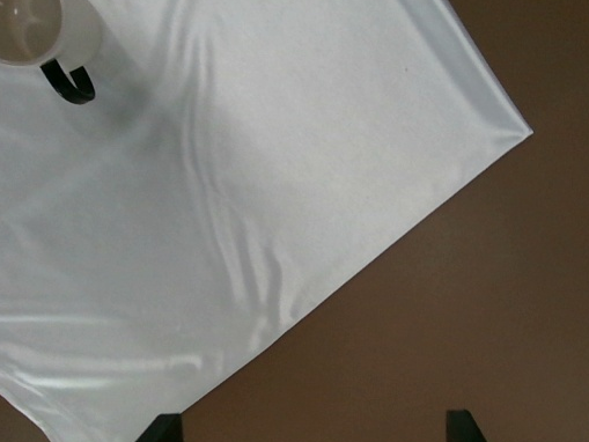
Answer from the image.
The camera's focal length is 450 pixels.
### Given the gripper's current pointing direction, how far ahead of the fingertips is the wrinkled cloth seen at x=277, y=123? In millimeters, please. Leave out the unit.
359

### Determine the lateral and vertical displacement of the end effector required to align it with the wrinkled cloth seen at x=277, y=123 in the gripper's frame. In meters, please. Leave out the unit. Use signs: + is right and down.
-0.062, -0.167

